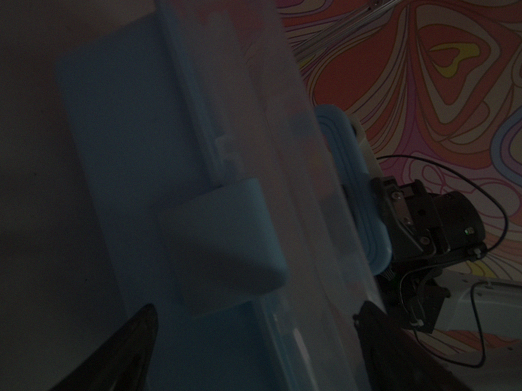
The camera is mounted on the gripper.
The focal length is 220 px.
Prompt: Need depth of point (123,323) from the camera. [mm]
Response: 148 millimeters.

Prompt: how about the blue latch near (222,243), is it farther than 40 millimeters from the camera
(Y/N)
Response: Y.

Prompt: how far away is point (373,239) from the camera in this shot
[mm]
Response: 153 millimeters.

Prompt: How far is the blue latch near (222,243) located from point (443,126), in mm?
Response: 742 millimeters.

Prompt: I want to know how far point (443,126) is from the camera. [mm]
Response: 599 millimeters.

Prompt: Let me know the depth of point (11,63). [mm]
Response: 137 millimeters.

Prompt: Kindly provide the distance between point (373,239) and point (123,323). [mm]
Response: 180 millimeters.

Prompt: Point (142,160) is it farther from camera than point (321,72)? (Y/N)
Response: N.

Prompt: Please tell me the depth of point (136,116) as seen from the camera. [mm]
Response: 102 millimeters.

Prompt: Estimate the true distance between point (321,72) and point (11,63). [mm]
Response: 743 millimeters.

